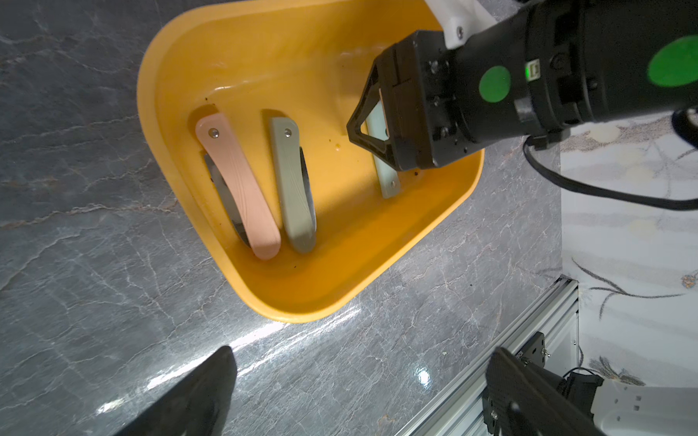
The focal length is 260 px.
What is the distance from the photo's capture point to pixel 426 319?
1.053 feet

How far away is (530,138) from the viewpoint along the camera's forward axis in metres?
0.135

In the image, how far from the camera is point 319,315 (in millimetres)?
164

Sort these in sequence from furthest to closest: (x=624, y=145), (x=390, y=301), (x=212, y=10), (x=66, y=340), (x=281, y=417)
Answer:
1. (x=624, y=145)
2. (x=390, y=301)
3. (x=281, y=417)
4. (x=66, y=340)
5. (x=212, y=10)

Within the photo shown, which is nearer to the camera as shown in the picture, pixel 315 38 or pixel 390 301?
pixel 315 38

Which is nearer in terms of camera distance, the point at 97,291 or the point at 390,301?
the point at 97,291

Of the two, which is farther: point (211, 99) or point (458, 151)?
point (211, 99)

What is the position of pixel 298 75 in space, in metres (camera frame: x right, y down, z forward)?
(-0.040, -0.106, 0.208)

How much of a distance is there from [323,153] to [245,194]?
0.074 metres

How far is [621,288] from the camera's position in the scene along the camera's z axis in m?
0.533

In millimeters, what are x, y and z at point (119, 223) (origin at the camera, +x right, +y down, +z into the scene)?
(-136, 3, 159)

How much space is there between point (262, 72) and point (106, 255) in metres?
0.147

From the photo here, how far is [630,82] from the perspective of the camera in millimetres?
91

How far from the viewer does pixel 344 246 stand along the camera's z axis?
22.2 centimetres

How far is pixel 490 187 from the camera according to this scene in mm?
383

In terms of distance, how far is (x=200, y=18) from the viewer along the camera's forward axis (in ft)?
0.383

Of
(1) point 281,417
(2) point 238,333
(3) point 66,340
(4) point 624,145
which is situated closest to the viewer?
(3) point 66,340

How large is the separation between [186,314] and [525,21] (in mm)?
246

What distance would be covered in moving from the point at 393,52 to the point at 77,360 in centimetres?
24.0

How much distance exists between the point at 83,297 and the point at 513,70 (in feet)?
0.826

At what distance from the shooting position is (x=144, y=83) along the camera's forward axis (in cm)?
11.1

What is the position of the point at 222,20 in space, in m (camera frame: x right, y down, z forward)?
(-0.059, -0.086, 0.123)

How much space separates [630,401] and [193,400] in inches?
17.33
